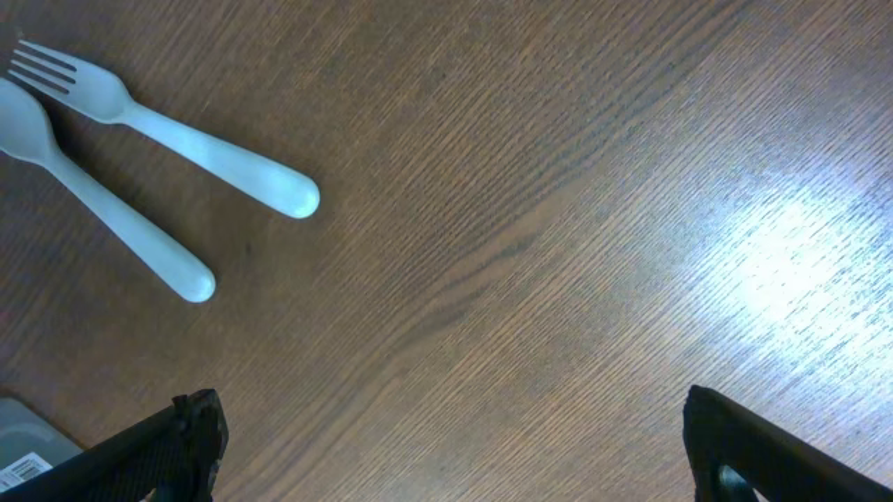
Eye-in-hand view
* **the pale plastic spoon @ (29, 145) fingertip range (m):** 0.265
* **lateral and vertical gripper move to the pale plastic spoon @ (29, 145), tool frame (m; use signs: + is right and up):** (-0.212, +0.024)
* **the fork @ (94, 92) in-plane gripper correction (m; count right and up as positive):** (-0.175, +0.050)
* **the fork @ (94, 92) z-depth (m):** 0.223
